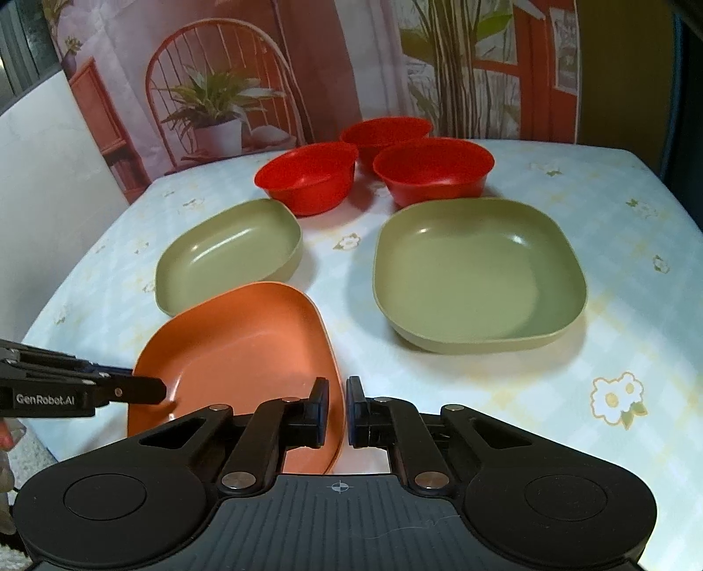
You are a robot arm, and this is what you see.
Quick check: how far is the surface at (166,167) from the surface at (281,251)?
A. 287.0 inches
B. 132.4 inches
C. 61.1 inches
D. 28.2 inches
D
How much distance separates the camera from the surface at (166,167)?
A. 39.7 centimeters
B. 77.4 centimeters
B
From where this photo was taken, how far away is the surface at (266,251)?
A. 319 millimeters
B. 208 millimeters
A
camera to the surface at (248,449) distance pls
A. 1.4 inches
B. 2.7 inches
B
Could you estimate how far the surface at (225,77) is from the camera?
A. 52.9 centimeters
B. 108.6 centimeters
A
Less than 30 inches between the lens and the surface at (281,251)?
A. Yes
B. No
A
